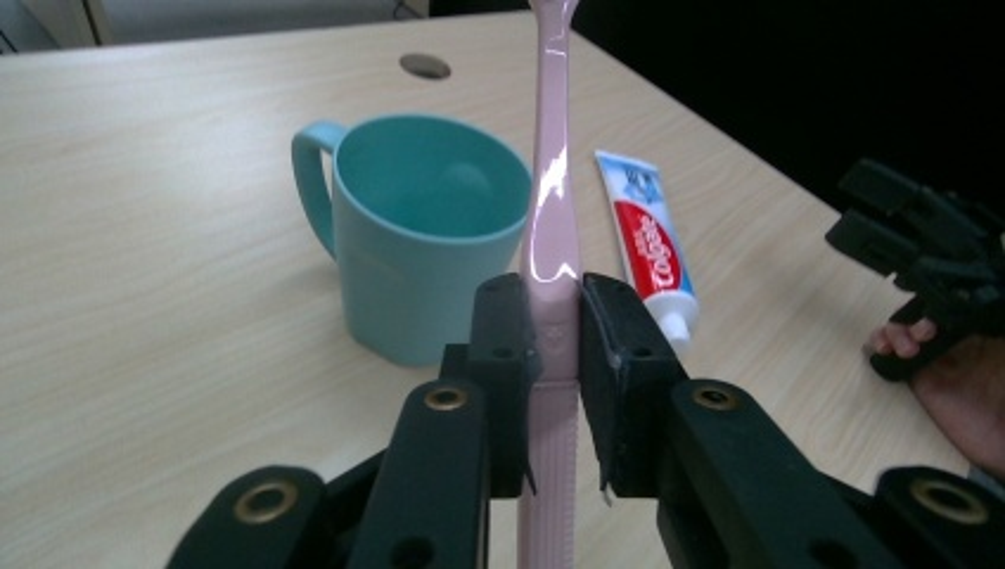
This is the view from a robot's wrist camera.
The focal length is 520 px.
Suppose the toothpaste tube at (648, 235) is pushed on its right side, camera view. Does it slide toward the cup at (415, 216)?
1. no
2. yes

2

If the image were rotated 180 degrees in its own plane, which side of the cup at (415, 216) would the toothpaste tube at (648, 235) be on, left or right?
1. right
2. left

2

If a cord tied at the lens exactly reached the cup at (415, 216), would it be too short for the toothbrush at (548, 254)?
1. yes
2. no

2

Someone says the toothbrush at (548, 254) is farther from the camera than the toothpaste tube at (648, 235). Are they right?
1. yes
2. no

2

